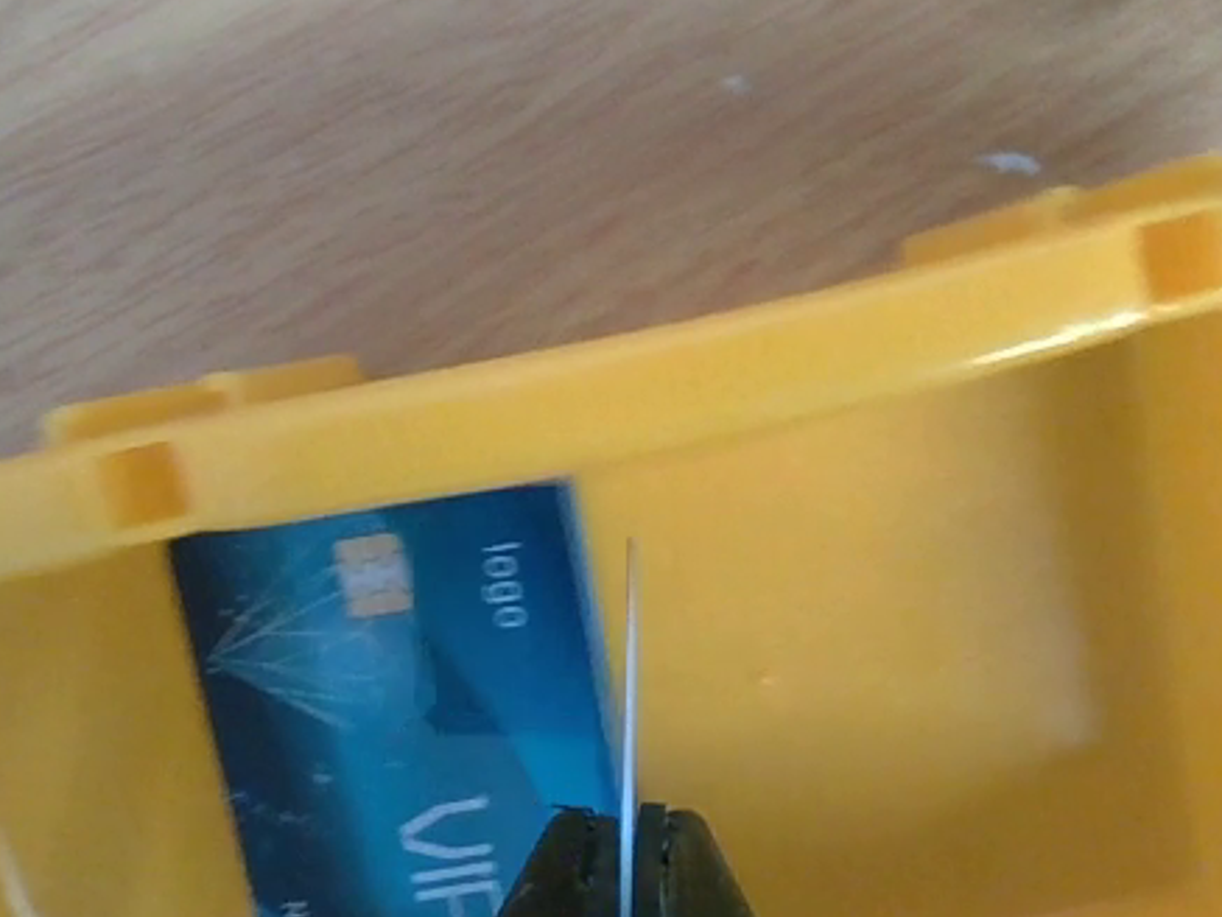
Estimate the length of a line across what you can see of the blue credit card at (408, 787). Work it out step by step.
Actual size ≈ 5.6 cm
Opposite edges: (238, 829), (607, 740)
Size in pixels = √((607 − 238)² + (829 − 740)²) = 380 px
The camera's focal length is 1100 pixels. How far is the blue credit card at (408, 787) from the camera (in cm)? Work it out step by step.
Depth = focal length × actual size ÷ size in pixels = 1100 × 5.6 ÷ 380 = 16.2 cm
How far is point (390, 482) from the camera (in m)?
0.093
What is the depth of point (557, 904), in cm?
7.5
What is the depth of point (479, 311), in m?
0.166
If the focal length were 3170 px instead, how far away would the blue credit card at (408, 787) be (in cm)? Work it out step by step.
Depth = focal length × actual size ÷ size in pixels = 3170 × 5.6 ÷ 380 = 46.7 cm
